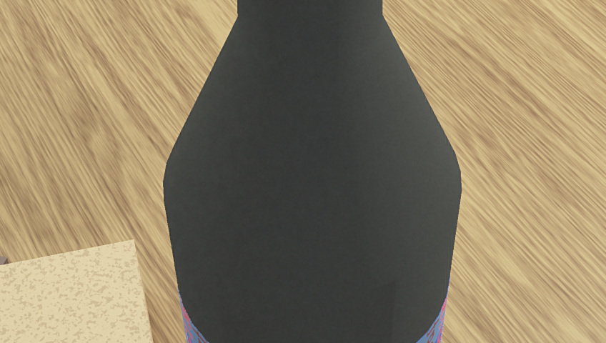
[request] Pixel [477, 175] closer than 100 centimetres to the lens? (Y/N)
[reply] Y
[request] From where the camera is, is pixel [291, 324] the more distant one compared to pixel [586, 256]? (Y/N)
[reply] N
[request] Find the distance between pixel [63, 275] and the camera. Write numbers in words.
[reply] forty-five centimetres
[request] Is pixel [41, 314] further back in the scene than pixel [101, 211]? (Y/N)
[reply] N
[request] Estimate the camera's range to pixel [123, 111]. Write numbers in words.
[reply] fifty-six centimetres
